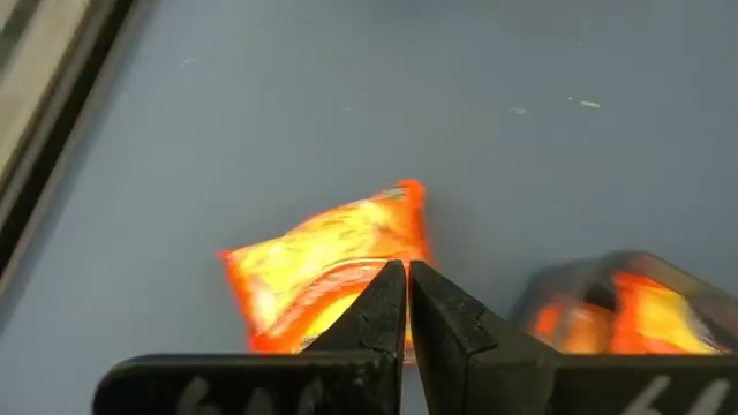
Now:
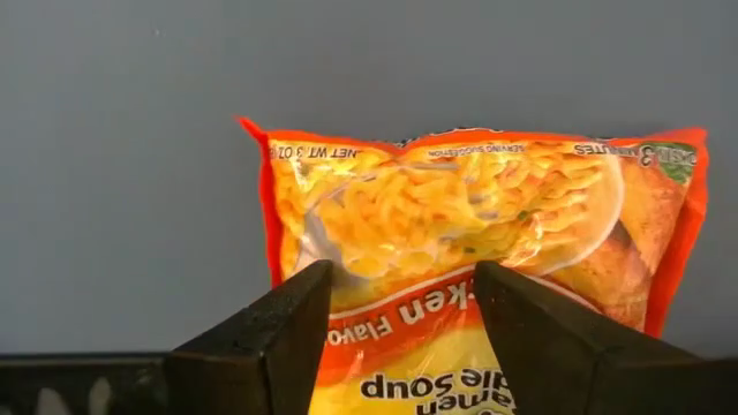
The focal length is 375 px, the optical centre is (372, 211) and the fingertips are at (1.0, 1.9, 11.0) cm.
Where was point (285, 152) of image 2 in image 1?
[239, 255]
